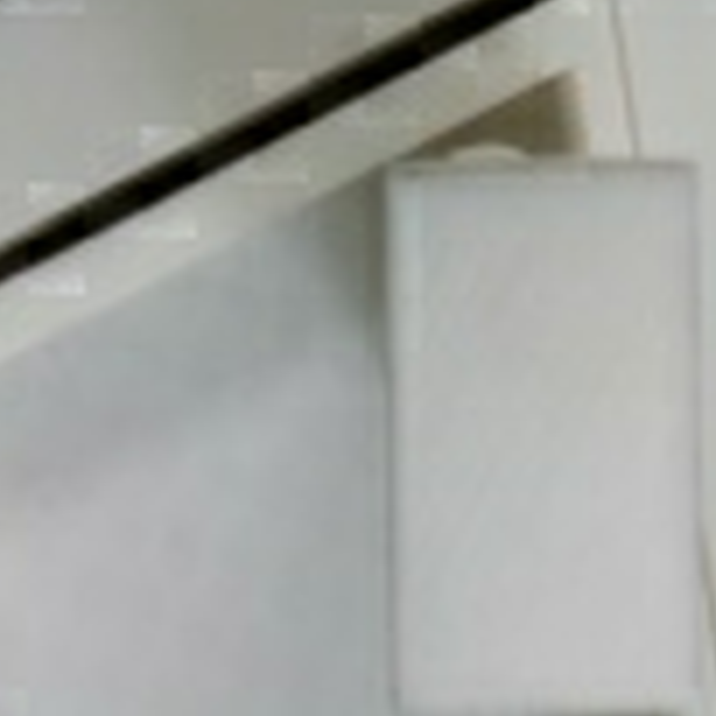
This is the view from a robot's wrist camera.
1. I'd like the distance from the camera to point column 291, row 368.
0.198 metres.
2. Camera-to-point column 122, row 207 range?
0.189 metres.
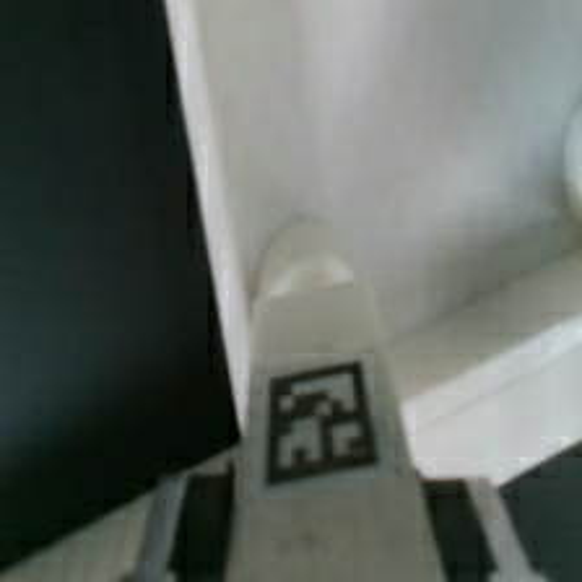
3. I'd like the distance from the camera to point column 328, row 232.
0.137 metres.
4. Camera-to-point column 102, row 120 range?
0.130 metres.
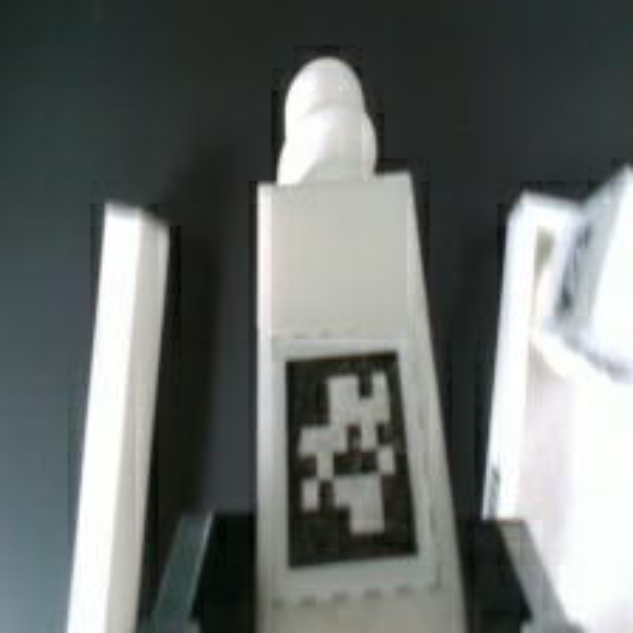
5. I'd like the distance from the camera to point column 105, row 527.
0.221 metres.
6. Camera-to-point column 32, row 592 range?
0.269 metres.
